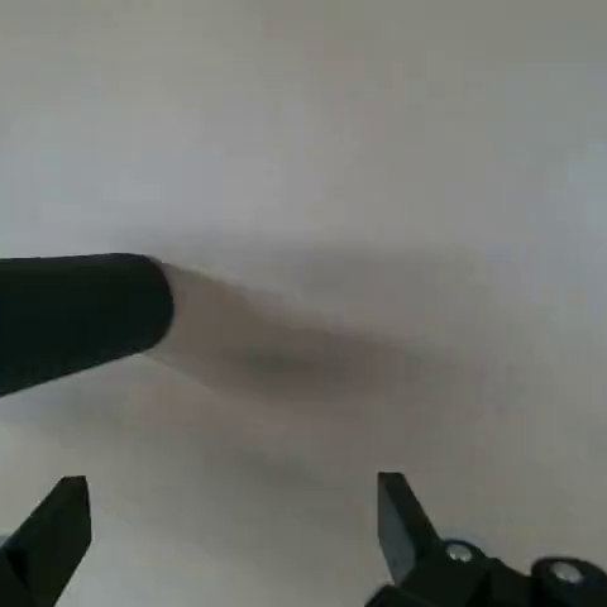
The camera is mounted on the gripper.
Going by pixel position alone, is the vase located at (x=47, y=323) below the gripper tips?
No.

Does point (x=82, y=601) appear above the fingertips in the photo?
No.

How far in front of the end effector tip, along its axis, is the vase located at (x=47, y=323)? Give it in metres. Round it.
I'd say 0.18 m.

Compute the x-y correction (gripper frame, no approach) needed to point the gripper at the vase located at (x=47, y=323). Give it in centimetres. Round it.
Move 14 cm left and 2 cm up.

